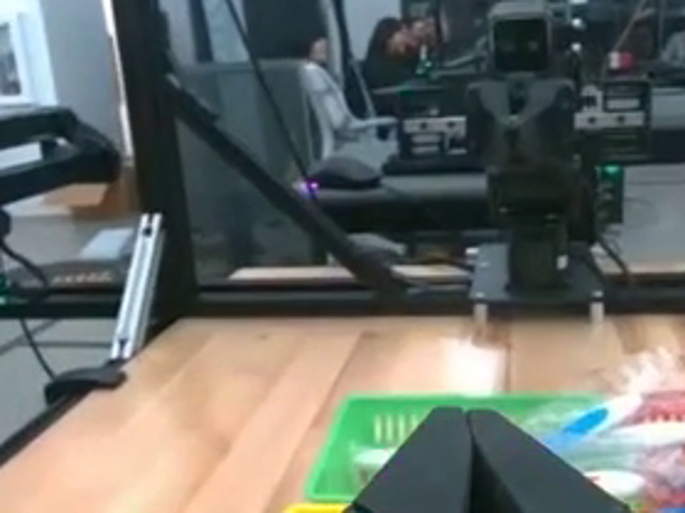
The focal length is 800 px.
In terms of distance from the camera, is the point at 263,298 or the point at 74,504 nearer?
the point at 74,504

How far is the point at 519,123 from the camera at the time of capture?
20.66 inches

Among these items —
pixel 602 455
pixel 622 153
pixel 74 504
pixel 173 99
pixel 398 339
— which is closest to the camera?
pixel 602 455

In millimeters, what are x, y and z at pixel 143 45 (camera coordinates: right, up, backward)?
(-178, 190, -749)

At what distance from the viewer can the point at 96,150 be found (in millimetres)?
1047

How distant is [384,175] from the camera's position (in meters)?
1.14

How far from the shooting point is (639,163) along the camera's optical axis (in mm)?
564

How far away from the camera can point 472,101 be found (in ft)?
1.86

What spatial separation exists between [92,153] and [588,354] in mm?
689

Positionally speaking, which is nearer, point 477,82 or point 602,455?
point 602,455

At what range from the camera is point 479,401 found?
442 millimetres

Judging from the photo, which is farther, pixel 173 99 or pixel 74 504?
pixel 173 99

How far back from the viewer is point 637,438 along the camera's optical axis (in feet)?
1.16

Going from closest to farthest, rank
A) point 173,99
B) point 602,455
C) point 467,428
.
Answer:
point 467,428
point 602,455
point 173,99

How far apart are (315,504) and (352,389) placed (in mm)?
264

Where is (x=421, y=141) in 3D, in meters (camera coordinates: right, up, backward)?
(0.060, 0.085, -0.600)

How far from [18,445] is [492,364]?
35.8cm

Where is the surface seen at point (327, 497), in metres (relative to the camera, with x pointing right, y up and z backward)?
(-0.006, -0.116, -0.377)

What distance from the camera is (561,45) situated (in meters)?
0.58

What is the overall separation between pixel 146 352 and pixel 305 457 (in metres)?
0.27

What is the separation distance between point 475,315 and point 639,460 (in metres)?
0.42

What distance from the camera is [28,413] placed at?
72.0cm

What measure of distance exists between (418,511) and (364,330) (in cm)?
67.3
